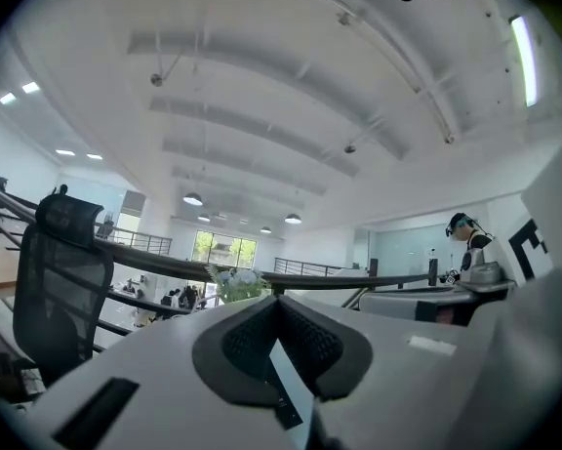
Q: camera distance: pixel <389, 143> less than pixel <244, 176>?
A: Yes
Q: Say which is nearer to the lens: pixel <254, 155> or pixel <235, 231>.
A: Pixel <254, 155>
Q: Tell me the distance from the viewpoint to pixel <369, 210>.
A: ~11.4 ft
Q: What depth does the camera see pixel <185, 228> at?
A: ~19.6 ft
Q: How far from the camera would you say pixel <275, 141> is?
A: ~10.4 ft
